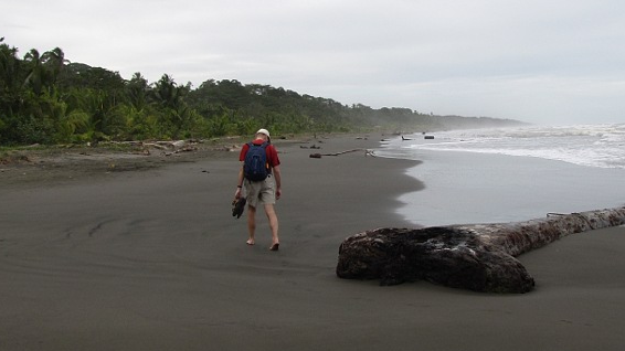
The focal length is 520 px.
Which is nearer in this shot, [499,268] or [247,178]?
[499,268]

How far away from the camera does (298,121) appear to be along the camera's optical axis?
206 ft

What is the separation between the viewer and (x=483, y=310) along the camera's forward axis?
3.84 meters

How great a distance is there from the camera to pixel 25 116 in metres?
24.5

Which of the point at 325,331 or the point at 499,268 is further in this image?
the point at 499,268

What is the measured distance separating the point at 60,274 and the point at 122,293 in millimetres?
1046

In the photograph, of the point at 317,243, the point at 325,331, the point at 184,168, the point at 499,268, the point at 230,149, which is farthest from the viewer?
the point at 230,149

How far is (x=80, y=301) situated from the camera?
14.4 ft

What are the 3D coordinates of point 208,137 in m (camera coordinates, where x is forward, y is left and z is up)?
(37.84, 7.22, 2.71)

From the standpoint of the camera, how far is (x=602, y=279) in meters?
4.72

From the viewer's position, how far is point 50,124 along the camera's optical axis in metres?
24.3

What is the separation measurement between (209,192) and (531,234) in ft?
24.4

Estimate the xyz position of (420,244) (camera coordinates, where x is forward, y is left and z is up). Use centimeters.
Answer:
(479, -100, -63)

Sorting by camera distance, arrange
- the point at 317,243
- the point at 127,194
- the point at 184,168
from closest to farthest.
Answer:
1. the point at 317,243
2. the point at 127,194
3. the point at 184,168

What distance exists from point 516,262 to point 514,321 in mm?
1007

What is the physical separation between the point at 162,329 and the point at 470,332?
6.68 ft

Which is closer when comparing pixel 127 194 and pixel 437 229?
pixel 437 229

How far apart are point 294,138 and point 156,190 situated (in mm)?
34969

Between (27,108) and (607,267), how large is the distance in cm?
2569

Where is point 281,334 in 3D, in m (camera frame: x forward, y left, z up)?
(3.50, 0.19, -1.03)

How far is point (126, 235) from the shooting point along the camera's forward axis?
23.7ft

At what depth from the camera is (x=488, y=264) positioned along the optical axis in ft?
14.4

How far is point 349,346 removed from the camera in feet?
10.7
